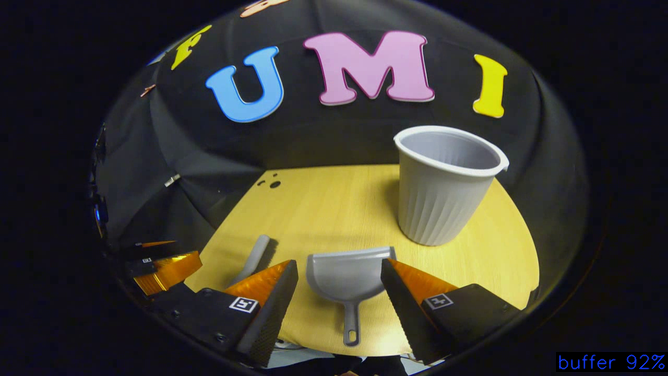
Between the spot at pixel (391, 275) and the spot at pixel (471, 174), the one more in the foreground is the spot at pixel (391, 275).
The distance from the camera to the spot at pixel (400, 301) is 3 inches.
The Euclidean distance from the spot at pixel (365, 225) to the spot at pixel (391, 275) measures 15 inches.
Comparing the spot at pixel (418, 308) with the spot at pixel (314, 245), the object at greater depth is the spot at pixel (314, 245).
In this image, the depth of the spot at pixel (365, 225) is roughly 19 inches.
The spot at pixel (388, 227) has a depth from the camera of 18 inches.
